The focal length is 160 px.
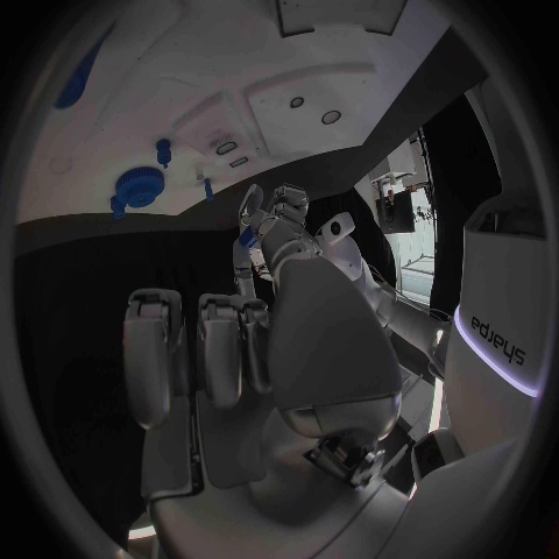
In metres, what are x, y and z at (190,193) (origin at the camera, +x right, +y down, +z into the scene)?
(-0.150, -0.119, 0.236)

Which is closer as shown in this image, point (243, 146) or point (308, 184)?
point (243, 146)

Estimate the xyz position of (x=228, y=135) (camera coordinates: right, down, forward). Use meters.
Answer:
(-0.049, -0.121, 0.135)

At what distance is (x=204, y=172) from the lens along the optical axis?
193 millimetres

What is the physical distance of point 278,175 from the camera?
0.308m

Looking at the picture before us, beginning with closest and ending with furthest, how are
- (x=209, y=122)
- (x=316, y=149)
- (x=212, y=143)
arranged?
(x=209, y=122) < (x=212, y=143) < (x=316, y=149)

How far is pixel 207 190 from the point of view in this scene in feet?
0.717

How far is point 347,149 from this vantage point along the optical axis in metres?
0.243

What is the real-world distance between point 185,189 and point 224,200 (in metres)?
0.146

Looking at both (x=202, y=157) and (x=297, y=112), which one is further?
(x=202, y=157)

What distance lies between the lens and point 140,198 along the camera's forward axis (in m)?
0.139

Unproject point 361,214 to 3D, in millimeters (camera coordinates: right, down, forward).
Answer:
(892, -526, 1425)

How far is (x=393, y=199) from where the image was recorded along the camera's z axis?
1501 mm

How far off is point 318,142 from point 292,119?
0.269ft

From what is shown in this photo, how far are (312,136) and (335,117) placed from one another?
0.046 meters

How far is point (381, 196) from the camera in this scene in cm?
159.4

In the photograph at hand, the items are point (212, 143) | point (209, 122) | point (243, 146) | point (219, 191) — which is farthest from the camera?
point (219, 191)

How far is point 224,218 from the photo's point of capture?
519mm

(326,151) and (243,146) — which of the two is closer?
(243,146)

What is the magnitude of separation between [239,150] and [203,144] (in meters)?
0.052

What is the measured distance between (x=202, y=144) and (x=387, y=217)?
215.5cm

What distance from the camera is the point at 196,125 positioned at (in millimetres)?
103

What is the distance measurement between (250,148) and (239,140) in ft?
0.089
